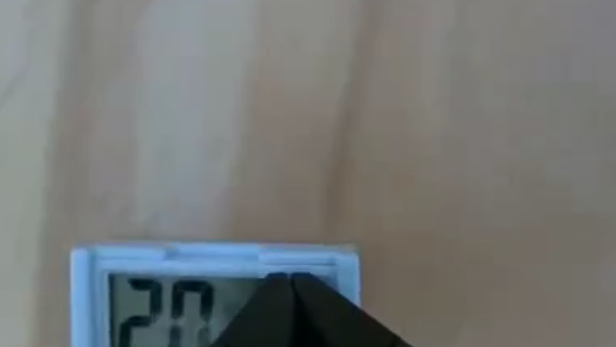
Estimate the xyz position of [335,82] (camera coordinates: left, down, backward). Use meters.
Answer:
(-0.005, -0.018, -0.109)

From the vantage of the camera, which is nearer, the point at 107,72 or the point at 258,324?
the point at 258,324

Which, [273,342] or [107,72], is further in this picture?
[107,72]

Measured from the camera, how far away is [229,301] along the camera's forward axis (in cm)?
10.9

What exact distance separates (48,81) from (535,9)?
10.0 cm

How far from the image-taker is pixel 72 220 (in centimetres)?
11.5

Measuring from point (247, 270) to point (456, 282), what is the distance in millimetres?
42

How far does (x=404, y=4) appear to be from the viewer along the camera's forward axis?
0.349 ft

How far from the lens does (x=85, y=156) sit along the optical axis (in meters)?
0.113

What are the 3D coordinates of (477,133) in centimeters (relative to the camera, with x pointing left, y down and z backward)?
(-3.2, -0.8, -10.8)

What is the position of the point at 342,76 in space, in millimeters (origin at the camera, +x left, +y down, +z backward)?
(-6, -19, -108)

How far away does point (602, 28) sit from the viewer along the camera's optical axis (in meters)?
0.105

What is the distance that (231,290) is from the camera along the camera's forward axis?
0.109 m

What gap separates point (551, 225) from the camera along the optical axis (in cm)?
10.8

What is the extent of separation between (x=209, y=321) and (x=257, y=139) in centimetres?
4.0

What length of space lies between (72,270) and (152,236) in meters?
0.019

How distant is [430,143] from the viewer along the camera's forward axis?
108mm

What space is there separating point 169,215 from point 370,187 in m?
0.043

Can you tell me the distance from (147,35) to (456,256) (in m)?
0.078

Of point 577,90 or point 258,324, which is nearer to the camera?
point 258,324

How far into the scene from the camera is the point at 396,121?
0.356 feet
